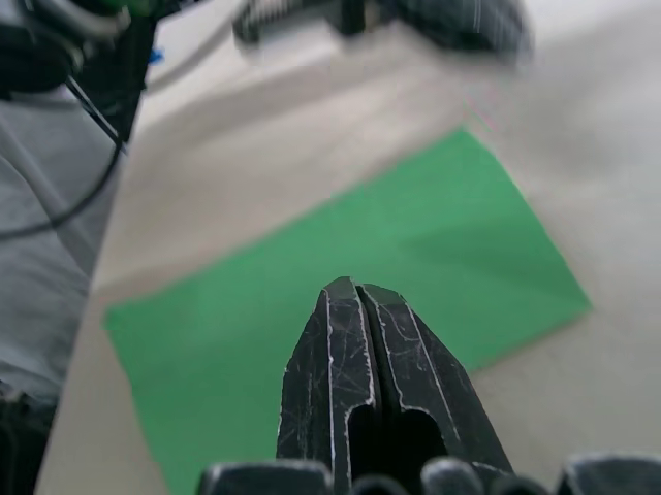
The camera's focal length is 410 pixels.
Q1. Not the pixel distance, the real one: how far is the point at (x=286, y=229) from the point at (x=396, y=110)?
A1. Looks like 3.7in.

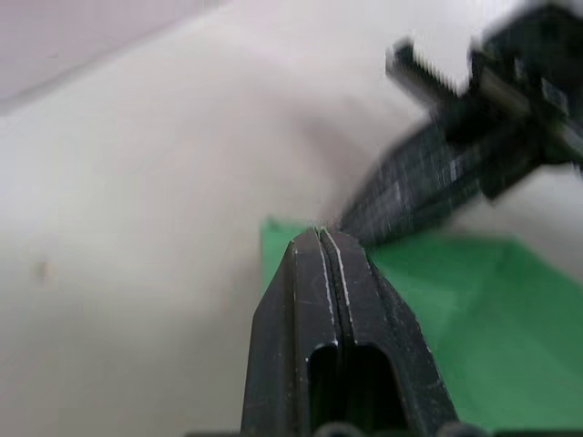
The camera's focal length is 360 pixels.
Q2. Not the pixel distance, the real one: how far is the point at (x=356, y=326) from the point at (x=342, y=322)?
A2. Looks like 0.1in.

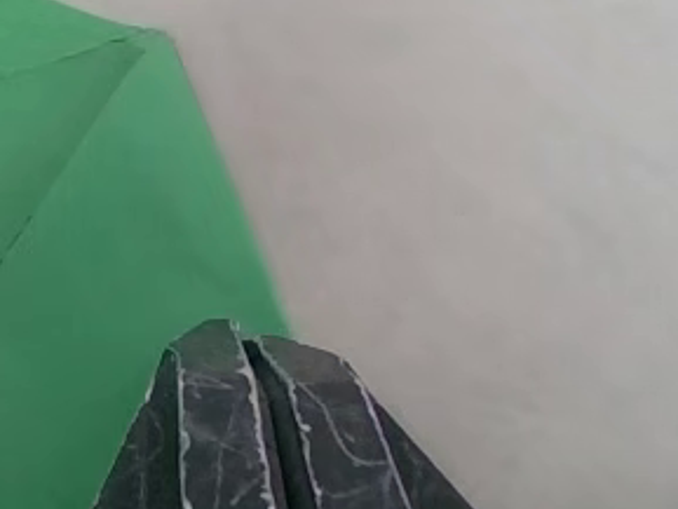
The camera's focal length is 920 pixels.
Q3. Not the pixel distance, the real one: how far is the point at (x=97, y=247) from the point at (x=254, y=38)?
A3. Looks like 1.7in.

